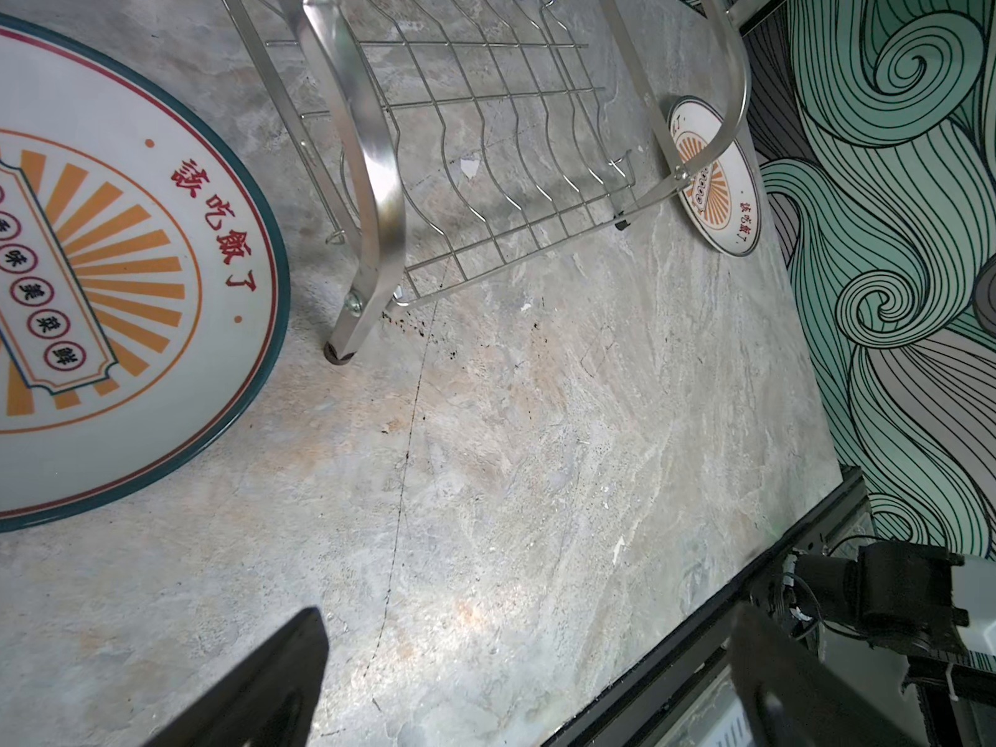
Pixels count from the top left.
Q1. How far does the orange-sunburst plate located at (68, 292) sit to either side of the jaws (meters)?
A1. Left 0.204 m.

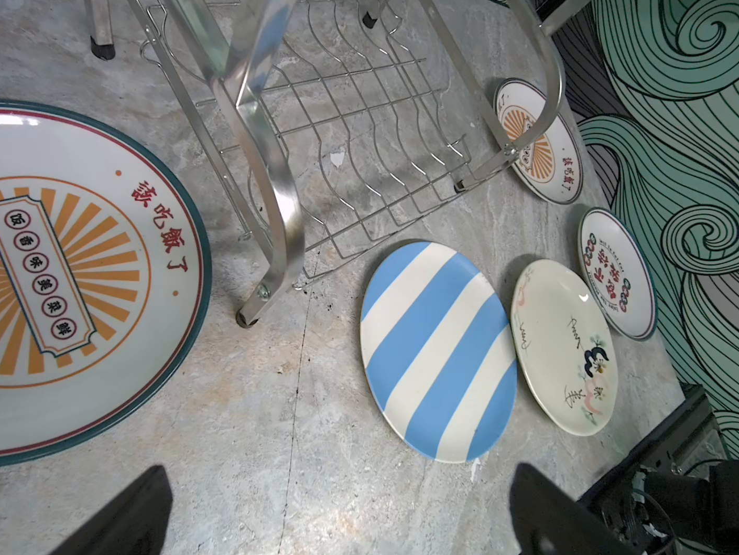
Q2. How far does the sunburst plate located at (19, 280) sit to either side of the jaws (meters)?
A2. Left 0.193 m.

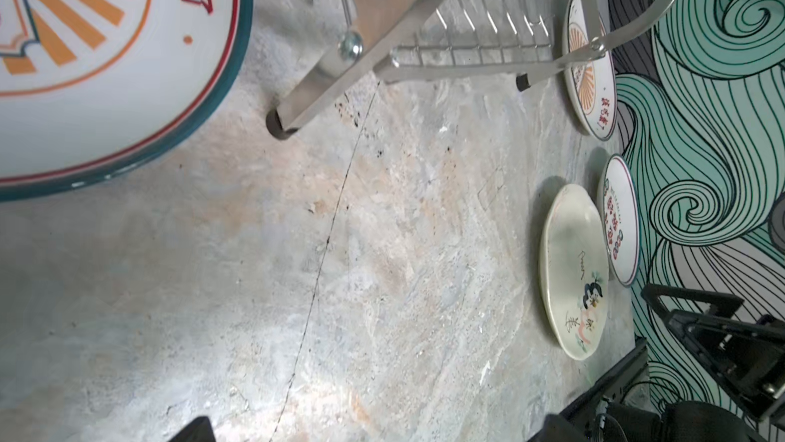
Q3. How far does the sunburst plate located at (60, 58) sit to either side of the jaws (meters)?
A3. Left 0.118 m.

